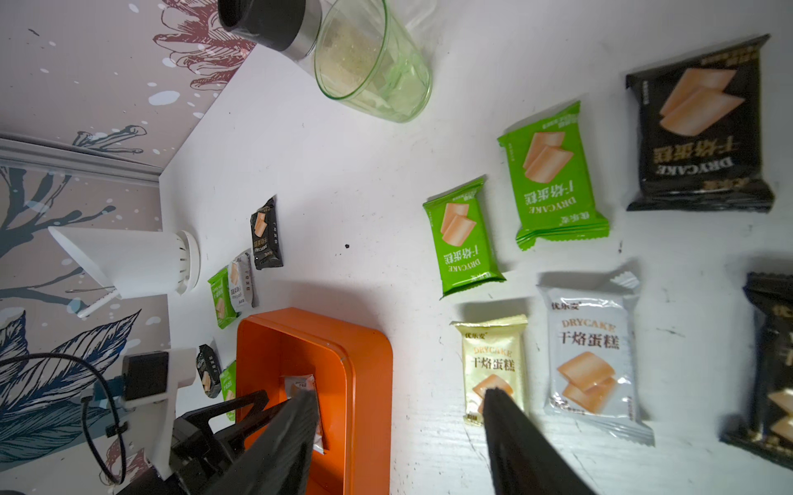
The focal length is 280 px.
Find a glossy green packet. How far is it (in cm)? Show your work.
Location: (546, 159)
Edge pixels: (536, 122), (564, 240)
Size in pixels = sqrt((564 - 536)**2 + (240 - 122)**2) = 121 px
Actual size ~ 7.6 cm
Depth = focal length * actual size / size in pixels = 280 * 7.6 / 121 = 17.6 cm
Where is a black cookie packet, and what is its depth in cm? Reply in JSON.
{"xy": [700, 163], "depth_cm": 14.1}
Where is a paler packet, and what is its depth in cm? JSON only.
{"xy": [590, 317], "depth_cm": 16.7}
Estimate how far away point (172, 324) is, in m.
0.610
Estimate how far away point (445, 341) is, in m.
0.237
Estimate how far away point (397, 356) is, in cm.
26.5
